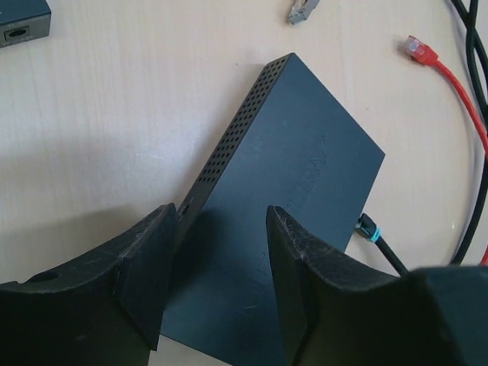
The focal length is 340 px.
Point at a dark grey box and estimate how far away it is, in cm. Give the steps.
Location: (293, 152)
Endpoints: (207, 353), (324, 87)
Size in pixels = √((324 − 207)² + (353 − 87)²) = 291 px
Physical size ≈ 15.4 cm
Distance = focal length × physical size / size in pixels = 340 × 15.4 / 291 = 18.0 cm
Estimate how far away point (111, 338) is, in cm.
7.4
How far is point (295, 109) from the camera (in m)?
0.186
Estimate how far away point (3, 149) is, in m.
0.138
